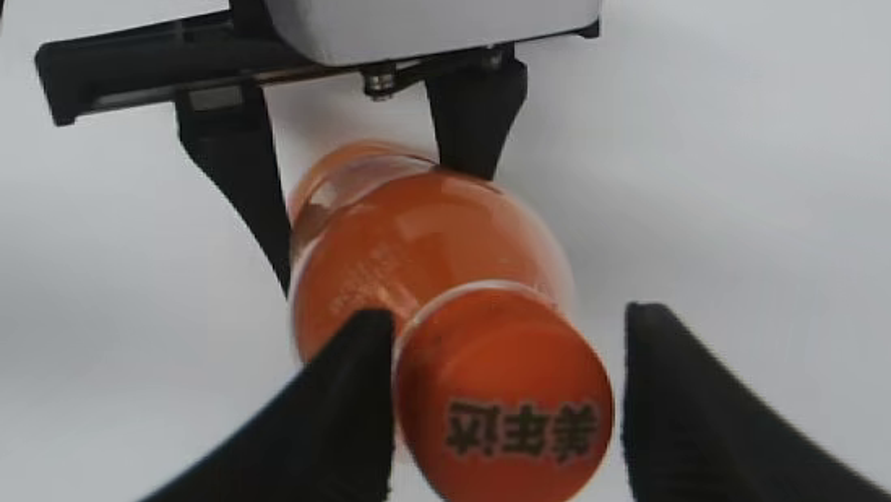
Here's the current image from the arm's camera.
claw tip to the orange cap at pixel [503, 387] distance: 1.5cm
